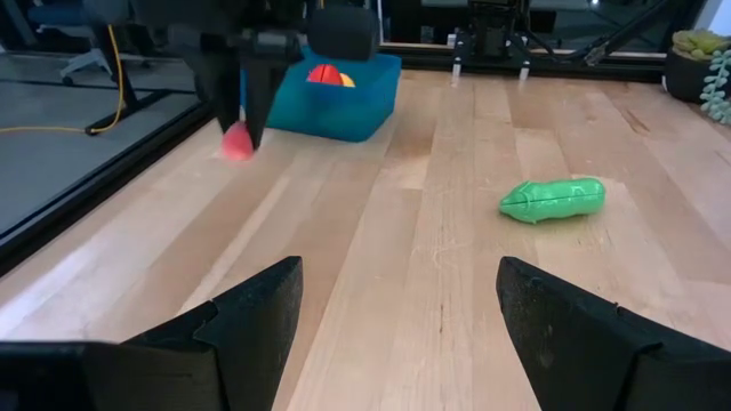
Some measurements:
How much length does the cucumber at pixel (562,199) have (m)? -> about 0.08 m
What gripper opening do I need for the cucumber at pixel (562,199) (m)? -> about 0.03 m
